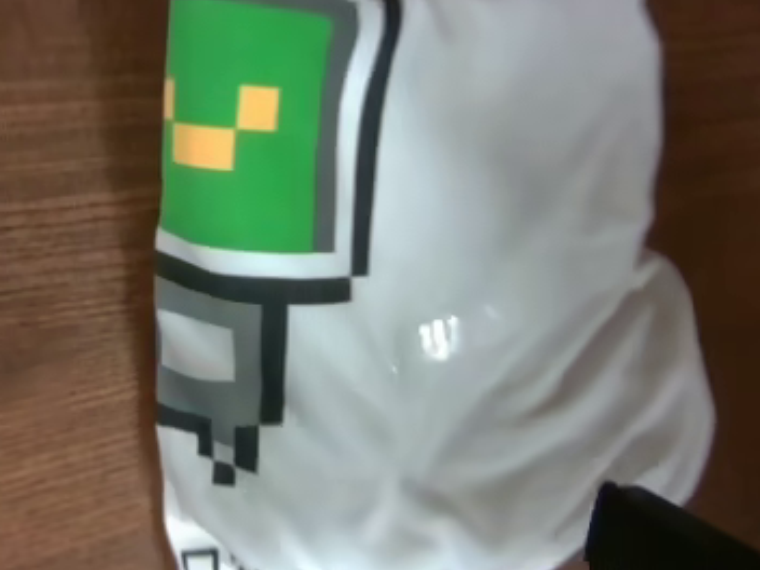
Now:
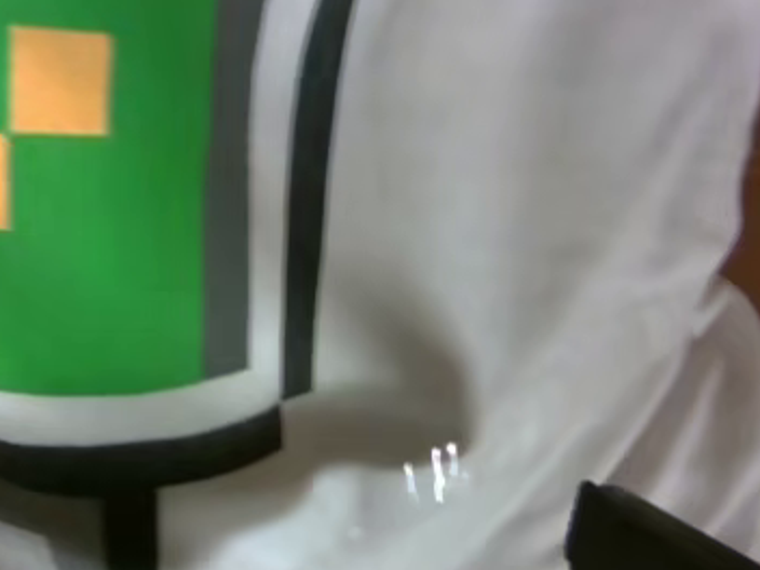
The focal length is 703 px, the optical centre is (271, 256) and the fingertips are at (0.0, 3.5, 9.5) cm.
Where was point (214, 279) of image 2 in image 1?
[318, 204]
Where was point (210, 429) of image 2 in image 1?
[314, 277]
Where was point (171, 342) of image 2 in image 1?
[296, 231]
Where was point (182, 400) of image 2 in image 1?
[300, 260]
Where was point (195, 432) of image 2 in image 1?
[307, 277]
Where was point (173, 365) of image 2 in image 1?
[297, 243]
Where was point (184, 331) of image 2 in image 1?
[303, 227]
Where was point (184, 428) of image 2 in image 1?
[301, 274]
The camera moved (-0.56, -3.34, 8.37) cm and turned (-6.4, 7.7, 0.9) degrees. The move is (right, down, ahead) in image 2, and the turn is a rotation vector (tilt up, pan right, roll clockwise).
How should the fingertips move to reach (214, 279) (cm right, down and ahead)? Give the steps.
Match in image 1: (318, 204)
Lens distortion: small
Corrected for the turn = (318, 204) rotated by (6.4, -7.7, -0.9) degrees = (222, 124)
Parallax in y = 124 - 279 = -155 px
Pixels from centre = 124 - 256 = -132 px
Depth = (focal length * move down - pixels from centre * move ahead) / parallax = (703 * (-3.34) - (-132) * 8.37) / (-155) = (-2348.02 - (-1104.84)) / (-155) = -1243.18 / (-155) = 8.0 cm
Right of the camera = (x - centre x) * depth / focal length = (214 - 271) * 8.0 / 703 = -0.6 cm
Down from the camera = (y - centre y) * depth / focal length = (279 - 256) * 8.0 / 703 = 0.3 cm
From the fingertips = (right, down, depth) - fingertips = (-0.6, 0.3, 8.0) - (0.0, 3.5, 9.5) = (-0.6, -3.2, -1.5) cm
Between the fingers? no
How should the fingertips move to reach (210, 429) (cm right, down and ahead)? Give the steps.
Match in image 1: (314, 277)
Lens distortion: small
Corrected for the turn = (314, 277) rotated by (6.4, -7.7, -0.9) degrees = (219, 198)
Parallax in y = 198 - 429 = -231 px
Pixels from centre = 198 - 256 = -58 px
Depth = (focal length * move down - pixels from centre * move ahead) / parallax = (703 * (-3.34) - (-58) * 8.37) / (-231) = (-2348.02 - (-485.46)) / (-231) = -1862.56 / (-231) = 8.1 cm
Right of the camera = (x - centre x) * depth / focal length = (210 - 271) * 8.1 / 703 = -0.7 cm
Down from the camera = (y - centre y) * depth / focal length = (429 - 256) * 8.1 / 703 = 2.0 cm
From the fingertips = (right, down, depth) - fingertips = (-0.7, 2.0, 8.1) - (0.0, 3.5, 9.5) = (-0.7, -1.5, -1.4) cm
Between the fingers? no
